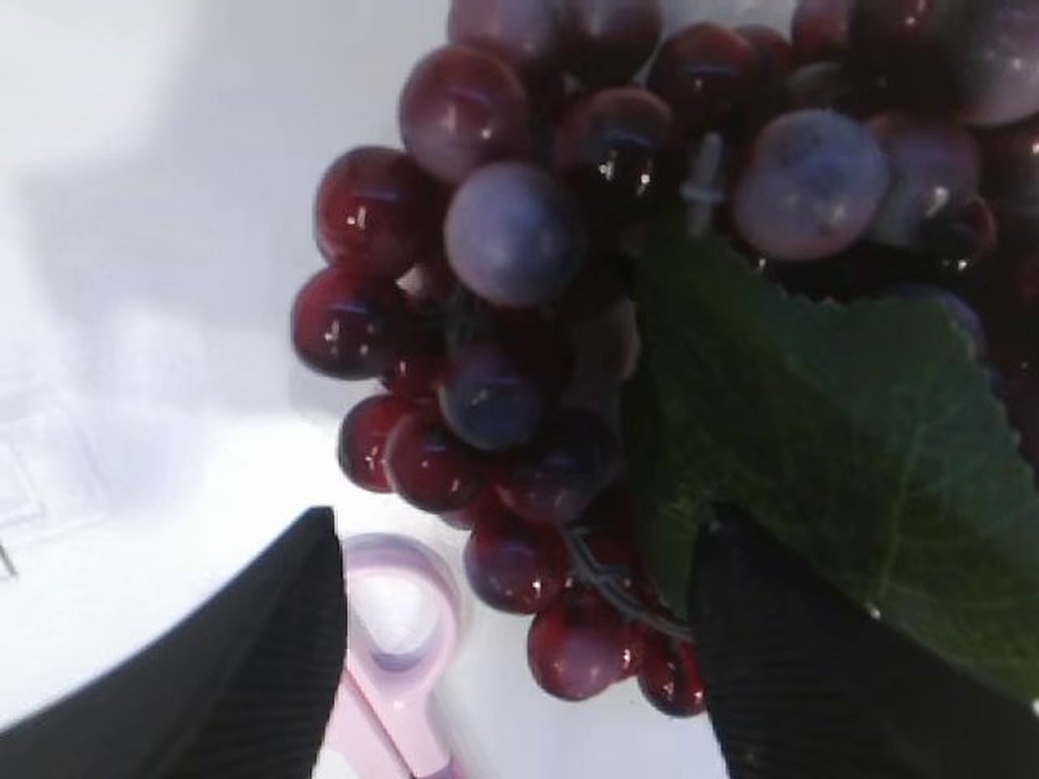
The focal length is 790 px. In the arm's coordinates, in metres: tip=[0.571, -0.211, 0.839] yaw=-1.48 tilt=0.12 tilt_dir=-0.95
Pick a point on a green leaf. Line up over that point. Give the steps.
Green leaf: at (828, 473)
Where the gripper would land: (505, 486)
Offset right in the image ~ 0.040 m
Offset up in the image ~ 0.014 m
Image right, in the arm's axes = (cos(yaw), sin(yaw)) = (cos(-1.48), sin(-1.48)) = (0.091, -0.996)
Image up, in the arm's axes = (-sin(yaw), cos(yaw)) = (0.996, 0.091)
Move = offset right * image right + offset up * image up = 0.040 * (0.091, -0.996) + 0.014 * (0.996, 0.091) = (0.018, -0.039) m
Target = tip + move = (0.571, -0.211) + (0.018, -0.039) = (0.589, -0.250) m
Distance to move = sqrt(0.018**2 + (-0.039)**2) = 0.043 m
Lined up before the move (within 0.02 m)? 0.043 >= 0.02, so no
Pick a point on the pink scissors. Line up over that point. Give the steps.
Pink scissors: at (390, 649)
Where the gripper would land: (505, 486)
Offset right in the image ~ -0.022 m
Offset up in the image ~ -0.054 m
Image right, in the arm's axes = (cos(yaw), sin(yaw)) = (cos(-1.48), sin(-1.48)) = (0.091, -0.996)
Image up, in the arm's axes = (-sin(yaw), cos(yaw)) = (0.996, 0.091)
Move = offset right * image right + offset up * image up = -0.022 * (0.091, -0.996) + (-0.054) * (0.996, 0.091) = (-0.056, 0.017) m
Target = tip + move = (0.571, -0.211) + (-0.056, 0.017) = (0.515, -0.194) m
Distance to move = sqrt((-0.056)**2 + 0.017**2) = 0.059 m
Lined up before the move (within 0.02 m)? 0.059 >= 0.02, so no
